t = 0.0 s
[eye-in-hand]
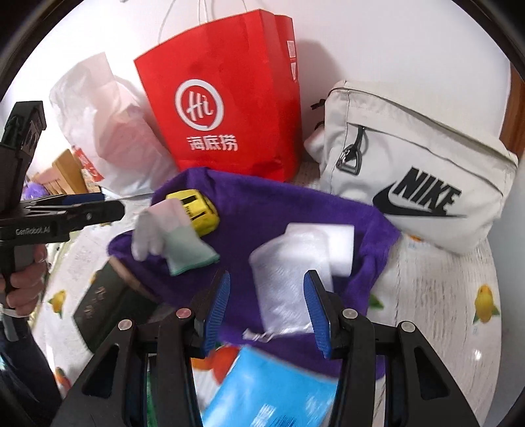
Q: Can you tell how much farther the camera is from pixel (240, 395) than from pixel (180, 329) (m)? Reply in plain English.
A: By about 0.047 m.
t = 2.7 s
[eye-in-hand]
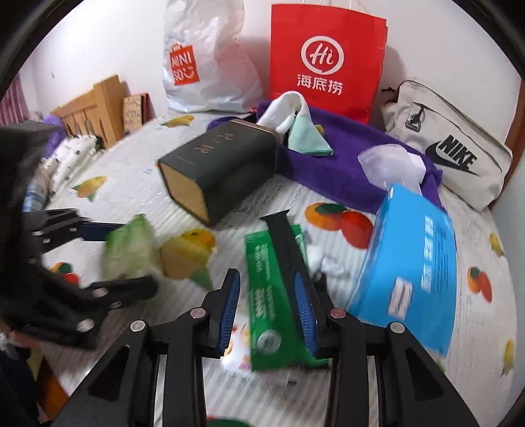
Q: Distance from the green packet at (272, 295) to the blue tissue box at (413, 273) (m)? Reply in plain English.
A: That's roughly 0.108 m.
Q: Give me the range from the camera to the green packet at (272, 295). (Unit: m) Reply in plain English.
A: It's 0.148 m away.
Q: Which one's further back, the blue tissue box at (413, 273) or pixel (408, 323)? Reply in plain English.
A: The blue tissue box at (413, 273) is further.
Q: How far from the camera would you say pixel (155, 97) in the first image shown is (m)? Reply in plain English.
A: I'd say 0.244 m.
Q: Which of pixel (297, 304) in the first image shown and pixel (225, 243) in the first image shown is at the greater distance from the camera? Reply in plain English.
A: Pixel (225, 243) in the first image shown is further.
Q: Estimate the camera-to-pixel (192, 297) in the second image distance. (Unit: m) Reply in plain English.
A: About 0.155 m.
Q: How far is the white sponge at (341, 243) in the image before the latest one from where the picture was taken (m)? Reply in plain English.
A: It's roughly 0.203 m from the lens.
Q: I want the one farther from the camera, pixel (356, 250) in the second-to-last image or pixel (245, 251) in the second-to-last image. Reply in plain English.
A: Pixel (245, 251) in the second-to-last image is the farther one.
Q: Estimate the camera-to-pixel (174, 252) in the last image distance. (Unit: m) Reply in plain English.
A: 0.183 m from the camera.
